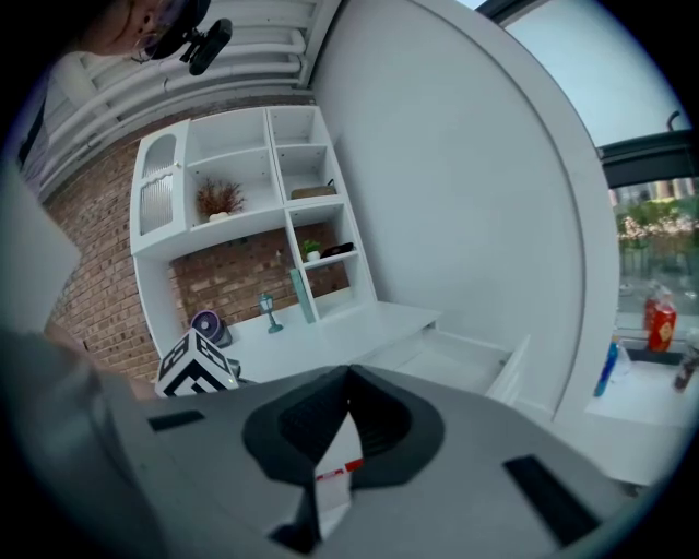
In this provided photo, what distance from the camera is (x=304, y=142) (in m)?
0.869

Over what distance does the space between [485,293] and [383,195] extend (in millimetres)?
569

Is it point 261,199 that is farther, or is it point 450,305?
point 261,199

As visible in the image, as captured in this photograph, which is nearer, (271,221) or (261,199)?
(271,221)

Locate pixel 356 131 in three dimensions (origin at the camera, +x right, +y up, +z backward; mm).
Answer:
(35, 787, -694)

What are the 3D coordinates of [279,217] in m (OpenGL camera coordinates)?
(-0.327, 0.288, -0.697)

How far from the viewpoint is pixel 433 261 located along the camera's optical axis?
0.581 metres

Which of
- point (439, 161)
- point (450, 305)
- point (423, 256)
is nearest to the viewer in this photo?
point (439, 161)

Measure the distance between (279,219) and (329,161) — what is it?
39.8 centimetres

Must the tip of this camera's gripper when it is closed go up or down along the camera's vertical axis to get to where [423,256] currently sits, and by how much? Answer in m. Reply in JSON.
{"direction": "up", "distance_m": 0.149}

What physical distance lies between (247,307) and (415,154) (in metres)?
1.063

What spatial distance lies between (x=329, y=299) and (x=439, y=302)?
565 millimetres

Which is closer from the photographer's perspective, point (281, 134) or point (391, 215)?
point (391, 215)

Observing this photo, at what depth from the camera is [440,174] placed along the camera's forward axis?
1.463ft

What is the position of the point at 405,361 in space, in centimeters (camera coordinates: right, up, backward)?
(16.7, -24.6, -45.1)

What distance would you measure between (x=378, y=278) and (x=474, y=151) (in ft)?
2.336

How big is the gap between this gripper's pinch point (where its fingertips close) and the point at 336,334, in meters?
0.423

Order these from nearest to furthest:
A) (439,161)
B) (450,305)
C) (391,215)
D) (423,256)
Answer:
(439,161)
(450,305)
(423,256)
(391,215)

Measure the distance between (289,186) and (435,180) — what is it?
76.6cm

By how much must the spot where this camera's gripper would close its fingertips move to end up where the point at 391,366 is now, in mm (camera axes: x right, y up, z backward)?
(125, -192, -324)

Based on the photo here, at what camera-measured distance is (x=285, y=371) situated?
1.152 ft

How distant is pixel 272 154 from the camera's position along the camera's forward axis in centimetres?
60.0

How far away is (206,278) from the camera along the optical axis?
2.402 ft

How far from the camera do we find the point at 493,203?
1.133 feet

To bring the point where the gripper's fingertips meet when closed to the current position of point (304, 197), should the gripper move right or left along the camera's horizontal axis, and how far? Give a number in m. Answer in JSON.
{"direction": "left", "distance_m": 0.199}

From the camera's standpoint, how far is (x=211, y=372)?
118mm

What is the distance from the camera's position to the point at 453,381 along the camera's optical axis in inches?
12.54
